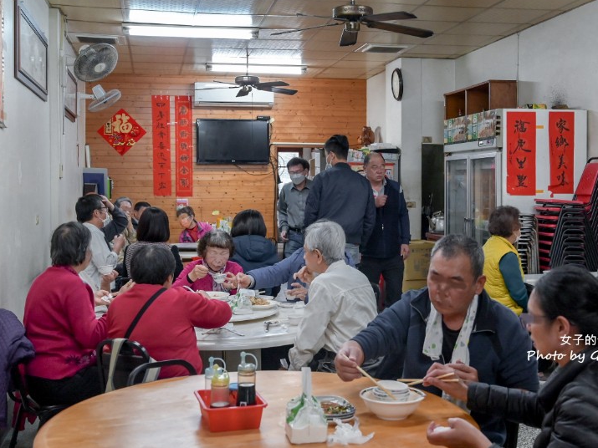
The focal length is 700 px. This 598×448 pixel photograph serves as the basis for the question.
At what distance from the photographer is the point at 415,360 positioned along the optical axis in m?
2.67

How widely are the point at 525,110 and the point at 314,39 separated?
2.83 metres

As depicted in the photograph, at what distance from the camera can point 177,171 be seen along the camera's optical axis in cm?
1143

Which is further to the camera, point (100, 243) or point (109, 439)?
point (100, 243)

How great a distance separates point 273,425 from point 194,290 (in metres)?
2.58

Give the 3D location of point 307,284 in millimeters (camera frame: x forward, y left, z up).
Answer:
(4563, -56, -395)

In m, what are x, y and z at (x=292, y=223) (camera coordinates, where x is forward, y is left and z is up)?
(7.61, 0.07, 0.01)

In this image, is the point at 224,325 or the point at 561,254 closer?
the point at 224,325

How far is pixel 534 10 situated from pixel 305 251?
15.8 feet

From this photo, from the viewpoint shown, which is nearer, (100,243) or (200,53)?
(100,243)

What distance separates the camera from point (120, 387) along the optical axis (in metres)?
3.37

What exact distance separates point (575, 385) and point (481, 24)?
21.5ft

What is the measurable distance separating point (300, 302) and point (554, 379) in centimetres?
289

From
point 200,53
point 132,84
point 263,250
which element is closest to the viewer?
point 263,250

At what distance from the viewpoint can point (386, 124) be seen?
10.5 meters

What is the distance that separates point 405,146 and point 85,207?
539cm

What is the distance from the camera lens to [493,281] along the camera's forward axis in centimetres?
508

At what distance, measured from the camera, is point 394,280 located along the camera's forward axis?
649 cm

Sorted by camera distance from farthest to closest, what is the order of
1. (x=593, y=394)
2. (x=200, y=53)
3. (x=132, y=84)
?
(x=132, y=84) > (x=200, y=53) > (x=593, y=394)

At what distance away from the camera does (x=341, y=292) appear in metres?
3.25

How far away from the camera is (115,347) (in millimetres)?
3197

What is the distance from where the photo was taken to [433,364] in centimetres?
237

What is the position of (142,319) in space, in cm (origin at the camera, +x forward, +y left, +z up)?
(331, 73, -45)
